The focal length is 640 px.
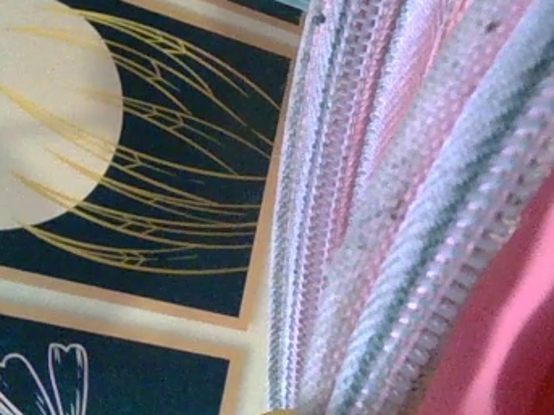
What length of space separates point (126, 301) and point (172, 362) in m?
0.074

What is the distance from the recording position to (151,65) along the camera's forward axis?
69.2 centimetres

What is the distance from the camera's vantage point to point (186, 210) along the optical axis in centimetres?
66.6

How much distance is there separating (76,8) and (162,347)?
0.364 m

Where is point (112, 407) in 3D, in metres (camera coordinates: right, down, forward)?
(-0.153, 0.186, 0.598)

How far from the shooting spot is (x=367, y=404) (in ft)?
0.195

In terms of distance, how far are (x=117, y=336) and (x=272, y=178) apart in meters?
0.231

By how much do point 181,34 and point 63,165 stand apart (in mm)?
197

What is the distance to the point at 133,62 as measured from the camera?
688 millimetres

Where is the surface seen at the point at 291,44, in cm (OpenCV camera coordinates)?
(1.8, -19.1, 75.1)

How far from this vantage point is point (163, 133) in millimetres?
679

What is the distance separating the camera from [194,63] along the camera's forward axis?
70.9 centimetres

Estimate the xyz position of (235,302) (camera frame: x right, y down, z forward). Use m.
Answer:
(-0.042, 0.097, 0.656)

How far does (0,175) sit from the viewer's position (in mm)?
620

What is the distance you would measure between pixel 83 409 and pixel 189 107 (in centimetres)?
32.2

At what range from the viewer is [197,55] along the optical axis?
712 mm

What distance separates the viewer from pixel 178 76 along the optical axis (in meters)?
0.699
